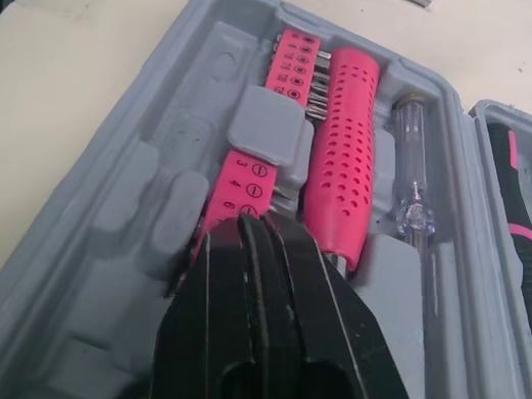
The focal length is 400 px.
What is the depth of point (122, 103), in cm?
11.5
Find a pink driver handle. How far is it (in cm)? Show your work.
Pixel: (341, 173)
Endpoints: (312, 157), (373, 161)
Apparent span = sqrt((373 - 312)**2 + (161 - 157)**2) = 61 px
Real span ~ 2.1 cm
Distance = focal length * real span / apparent span = 400 * 2.1 / 61 = 13.8 cm
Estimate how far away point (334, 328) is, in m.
0.060
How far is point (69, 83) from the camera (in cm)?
13.7
